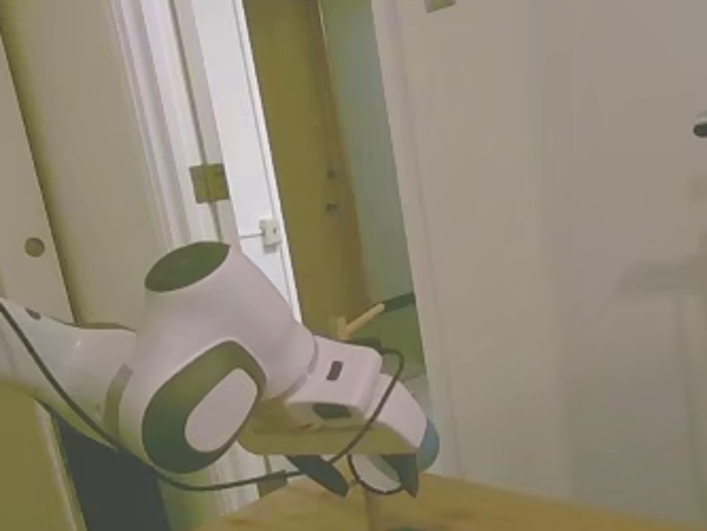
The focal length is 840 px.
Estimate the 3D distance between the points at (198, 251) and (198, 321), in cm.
6.0
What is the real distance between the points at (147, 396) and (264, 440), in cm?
21.6
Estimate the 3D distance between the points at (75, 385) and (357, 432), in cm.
23.8
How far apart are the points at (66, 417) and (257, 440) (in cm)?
18.7
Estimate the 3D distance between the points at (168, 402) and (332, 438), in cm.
20.1
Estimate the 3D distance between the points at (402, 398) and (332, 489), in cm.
19.0
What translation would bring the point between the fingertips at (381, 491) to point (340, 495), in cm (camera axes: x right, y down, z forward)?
-4.4, 0.5, 0.5
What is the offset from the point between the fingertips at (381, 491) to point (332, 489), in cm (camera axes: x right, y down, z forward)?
-5.2, -0.3, -0.2
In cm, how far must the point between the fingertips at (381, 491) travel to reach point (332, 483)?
5.2
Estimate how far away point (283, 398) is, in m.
0.711
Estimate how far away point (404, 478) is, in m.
0.831
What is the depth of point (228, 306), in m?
0.642
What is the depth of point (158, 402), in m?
0.610
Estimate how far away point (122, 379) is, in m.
0.631
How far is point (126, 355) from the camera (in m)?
0.650
